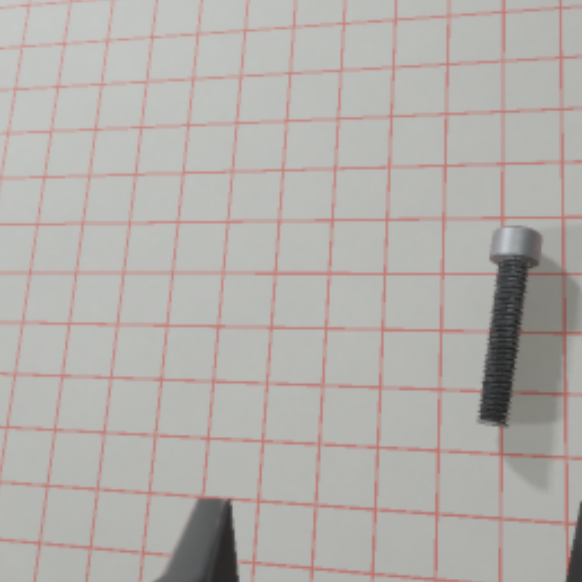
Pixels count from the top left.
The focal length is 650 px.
nearer of pixel (x=271, y=233) and the bolt at (x=513, y=262)	The bolt at (x=513, y=262).
pixel (x=102, y=328) camera range	24.2 centimetres.
pixel (x=34, y=190) camera distance	26.4 centimetres.
the bolt at (x=513, y=262) / pixel (x=470, y=125) distance	5.6 centimetres.
depth at pixel (x=580, y=154)	21.2 centimetres.
Euclidean distance pixel (x=580, y=154) to pixel (x=271, y=233)	10.8 centimetres.
depth at pixel (x=470, y=125)	22.5 centimetres.
